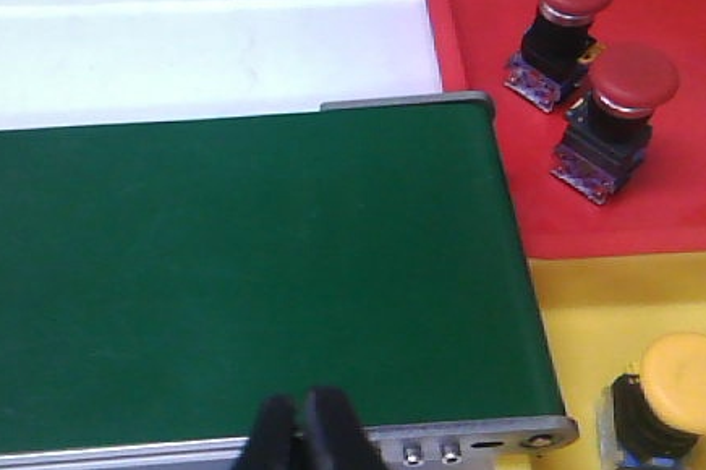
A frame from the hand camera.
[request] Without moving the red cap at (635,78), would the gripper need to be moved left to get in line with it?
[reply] nope
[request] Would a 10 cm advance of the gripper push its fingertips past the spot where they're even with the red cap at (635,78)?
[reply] nope
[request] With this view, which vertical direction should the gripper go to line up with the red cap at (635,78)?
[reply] up
